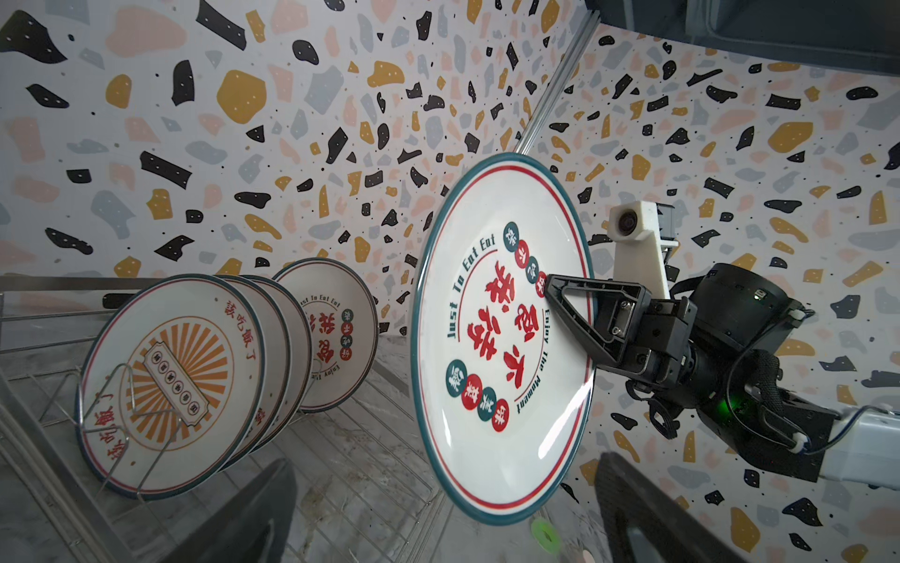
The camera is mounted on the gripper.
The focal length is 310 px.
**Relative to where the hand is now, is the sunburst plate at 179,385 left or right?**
left

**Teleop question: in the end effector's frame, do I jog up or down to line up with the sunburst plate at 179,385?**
down

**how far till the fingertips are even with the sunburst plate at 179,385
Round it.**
6 inches

